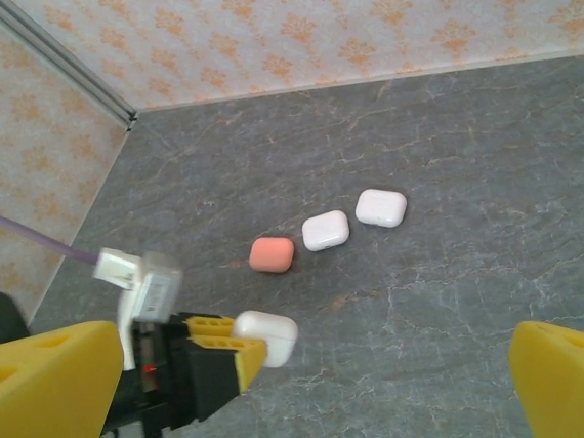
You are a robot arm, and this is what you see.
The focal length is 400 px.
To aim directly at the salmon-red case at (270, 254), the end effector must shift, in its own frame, down.
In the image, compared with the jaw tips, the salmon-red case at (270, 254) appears higher.
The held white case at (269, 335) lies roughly 26.1 centimetres from the fingertips.
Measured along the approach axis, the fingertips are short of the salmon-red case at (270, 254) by 35.2 centimetres.
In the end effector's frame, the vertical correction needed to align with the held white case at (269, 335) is 18.6 centimetres down.
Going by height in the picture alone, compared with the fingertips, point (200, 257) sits higher.
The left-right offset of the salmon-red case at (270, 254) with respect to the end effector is 5.4 centimetres left.
